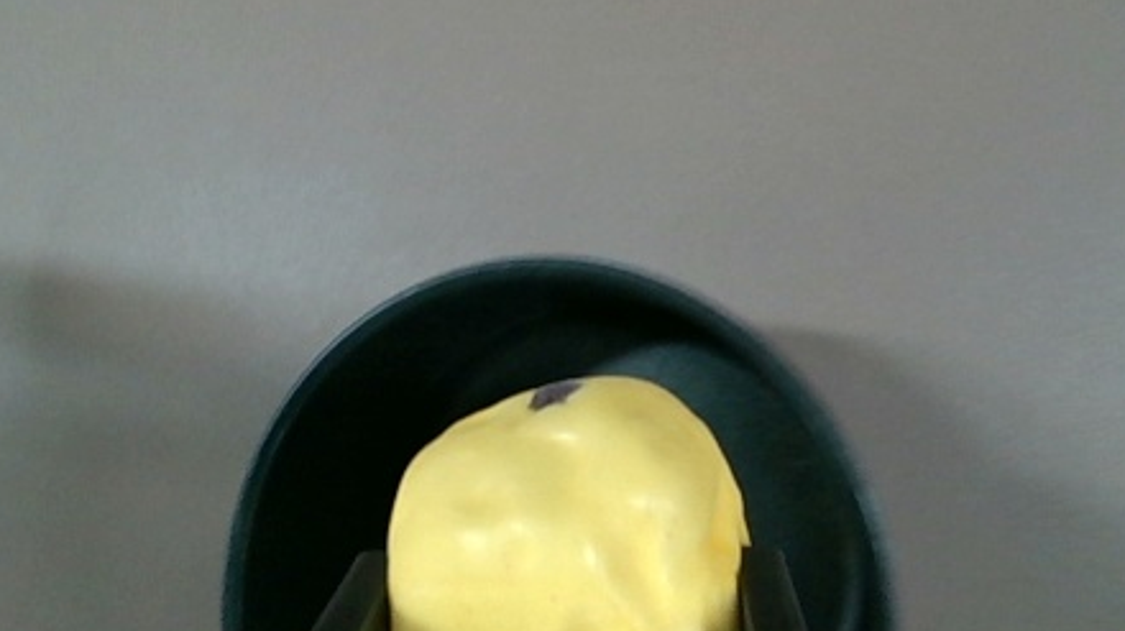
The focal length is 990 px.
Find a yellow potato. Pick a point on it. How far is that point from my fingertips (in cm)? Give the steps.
Where the fingertips would meet: at (569, 599), depth ≈ 16.4 cm
Yellow potato: at (568, 530), depth ≈ 13.1 cm
Forward = object depth − fingertip depth = 13.1 − 16.4 = -3.3 cm
Right of the fingertips ≈ 0.2 cm
Down from the fingertips ≈ -2.1 cm
Total distance = √(forward² + right² + down²) = √((-3.3)² + 0.2² + (-2.1)²) = 3.9 cm
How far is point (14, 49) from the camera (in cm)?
41.3
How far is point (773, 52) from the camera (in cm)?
33.1
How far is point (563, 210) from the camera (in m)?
0.341
